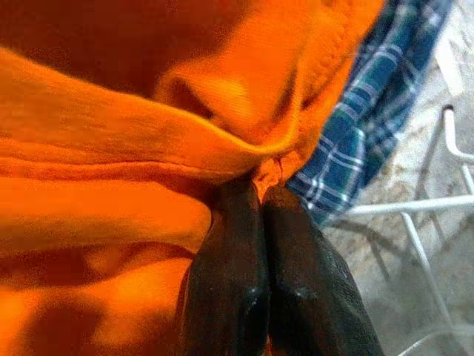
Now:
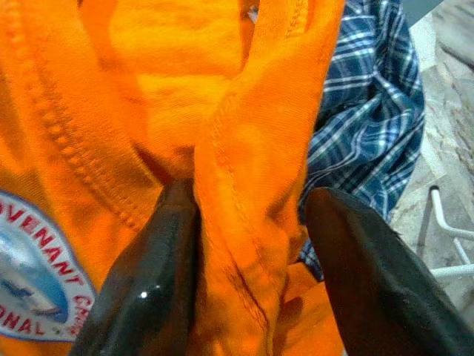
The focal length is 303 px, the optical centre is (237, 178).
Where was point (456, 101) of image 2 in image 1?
out of view
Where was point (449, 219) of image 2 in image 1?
[459, 142]
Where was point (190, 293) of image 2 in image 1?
on the gripper
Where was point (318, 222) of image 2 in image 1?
on the gripper
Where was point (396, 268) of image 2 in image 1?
on the gripper
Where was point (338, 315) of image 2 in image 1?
on the gripper
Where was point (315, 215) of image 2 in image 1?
on the gripper
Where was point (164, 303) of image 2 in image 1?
on the gripper
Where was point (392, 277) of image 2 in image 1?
on the gripper
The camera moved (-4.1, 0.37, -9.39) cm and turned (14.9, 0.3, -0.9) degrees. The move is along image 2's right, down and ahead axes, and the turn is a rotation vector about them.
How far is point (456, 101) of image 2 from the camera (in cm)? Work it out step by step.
Match in image 1: out of view, so can't triangulate
Estimated depth ~ 110.1 cm
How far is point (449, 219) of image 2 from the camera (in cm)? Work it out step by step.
Match in image 1: (459, 142)
Lens distortion: small
With the camera's turn undone = (459, 142) rotated by (-14.9, -0.3, 0.9) degrees = (457, 225)
Disparity in x = 457 - 449 = 8 px, too small to triangulate
Estimated depth ~ 95.8 cm
